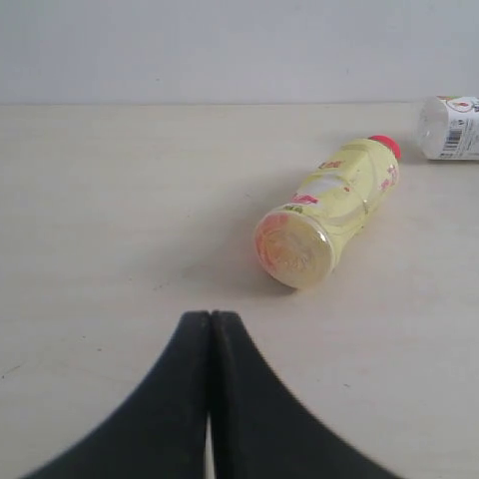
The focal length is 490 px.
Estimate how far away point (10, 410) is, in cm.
28.7
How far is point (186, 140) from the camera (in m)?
0.579
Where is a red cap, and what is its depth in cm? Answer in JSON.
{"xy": [376, 139], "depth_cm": 47.7}
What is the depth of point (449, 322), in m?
0.350
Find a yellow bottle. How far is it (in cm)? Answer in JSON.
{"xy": [303, 235], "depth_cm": 32.5}
